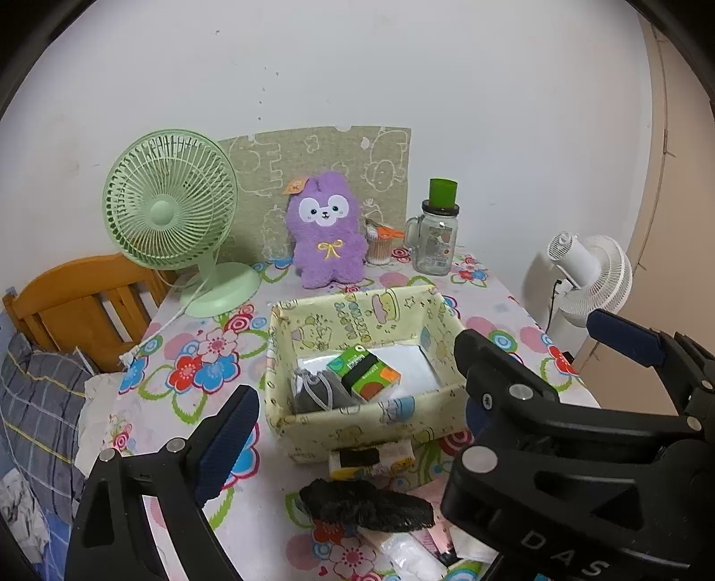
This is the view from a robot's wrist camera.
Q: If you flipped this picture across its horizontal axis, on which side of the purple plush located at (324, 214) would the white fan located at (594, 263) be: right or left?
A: right
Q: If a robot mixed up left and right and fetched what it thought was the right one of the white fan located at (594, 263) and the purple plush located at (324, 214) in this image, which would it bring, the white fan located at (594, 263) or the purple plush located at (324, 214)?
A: the purple plush
